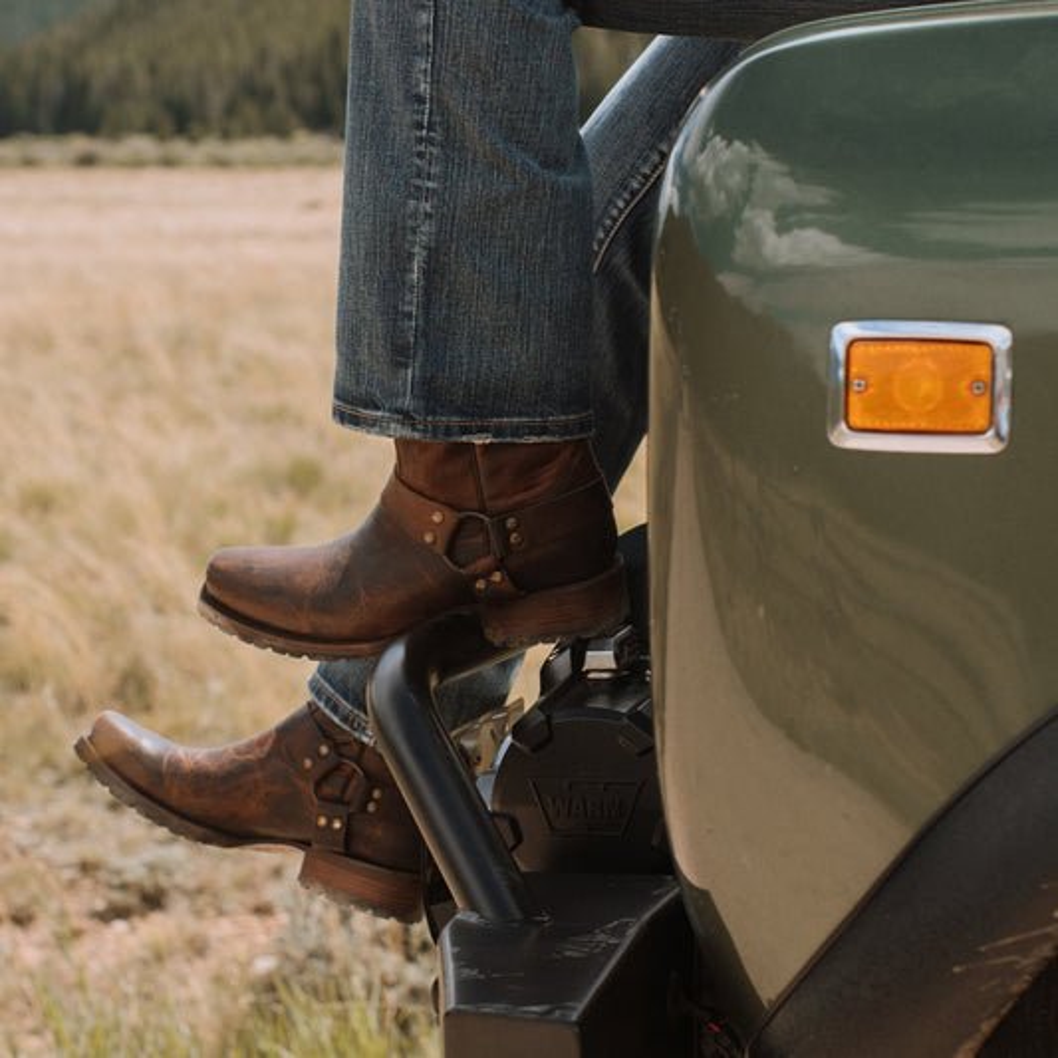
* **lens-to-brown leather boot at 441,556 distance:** 1.6 meters
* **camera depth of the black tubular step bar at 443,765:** 1.6 meters
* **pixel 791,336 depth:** 1.3 meters
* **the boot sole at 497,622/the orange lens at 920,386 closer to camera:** The orange lens
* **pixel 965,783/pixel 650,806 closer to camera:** Pixel 965,783
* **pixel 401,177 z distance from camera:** 1.6 meters
